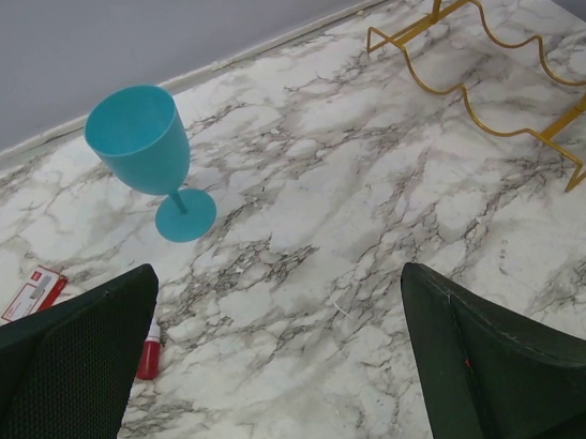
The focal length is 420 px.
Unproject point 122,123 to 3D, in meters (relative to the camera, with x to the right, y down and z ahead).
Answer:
(-0.164, -0.092, 0.406)

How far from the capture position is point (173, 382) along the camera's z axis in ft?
1.355

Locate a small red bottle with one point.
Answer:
[149,354]

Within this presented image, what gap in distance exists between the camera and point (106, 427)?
0.109 m

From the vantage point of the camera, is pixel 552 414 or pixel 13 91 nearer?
pixel 552 414

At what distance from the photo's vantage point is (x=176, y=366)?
0.421 metres

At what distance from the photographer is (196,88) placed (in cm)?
62.6

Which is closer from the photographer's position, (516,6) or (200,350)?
(200,350)

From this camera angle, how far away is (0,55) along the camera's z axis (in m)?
0.507

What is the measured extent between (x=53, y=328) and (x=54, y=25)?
55.1cm

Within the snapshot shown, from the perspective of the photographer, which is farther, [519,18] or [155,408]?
[519,18]

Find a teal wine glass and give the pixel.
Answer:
[151,156]

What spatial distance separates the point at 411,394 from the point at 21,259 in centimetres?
46.1

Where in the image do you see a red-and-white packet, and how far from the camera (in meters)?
[33, 292], 0.457 meters

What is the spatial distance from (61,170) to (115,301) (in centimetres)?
52.8

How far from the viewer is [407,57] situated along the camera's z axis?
1.883 feet

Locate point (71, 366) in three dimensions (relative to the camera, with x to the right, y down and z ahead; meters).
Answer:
(-0.049, 0.032, 0.092)

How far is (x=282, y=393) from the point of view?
0.400 meters

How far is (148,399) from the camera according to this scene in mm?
407

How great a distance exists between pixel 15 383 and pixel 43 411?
1.2 cm
